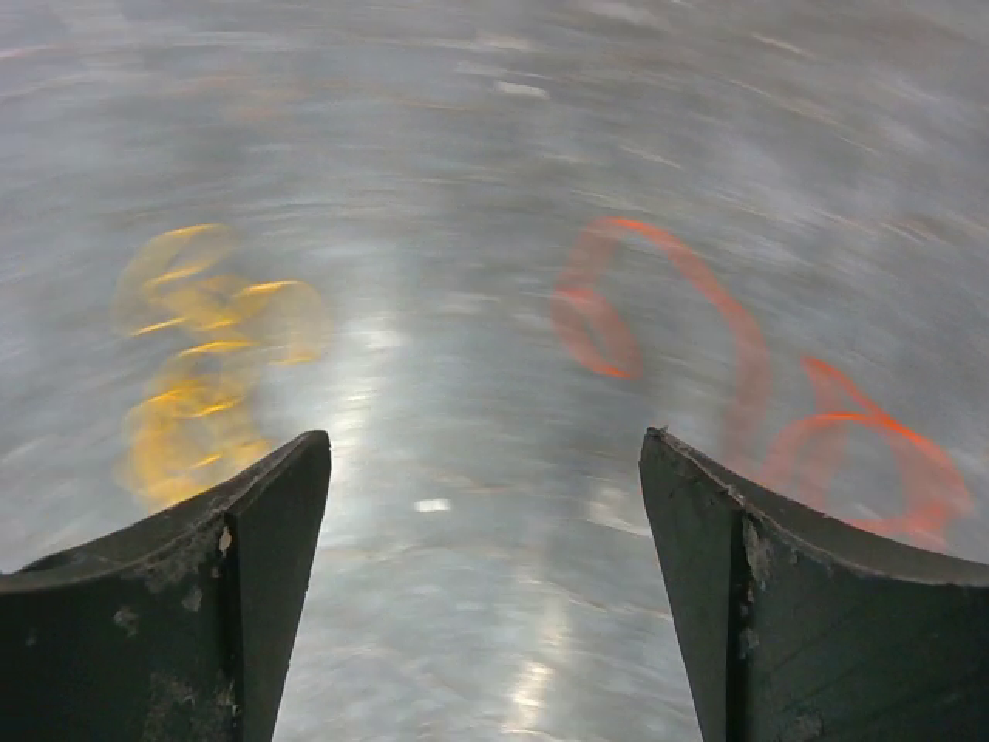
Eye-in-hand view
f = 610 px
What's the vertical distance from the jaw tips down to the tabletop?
13.6 cm

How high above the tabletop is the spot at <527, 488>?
0.0 cm

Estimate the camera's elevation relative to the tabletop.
28.4 cm

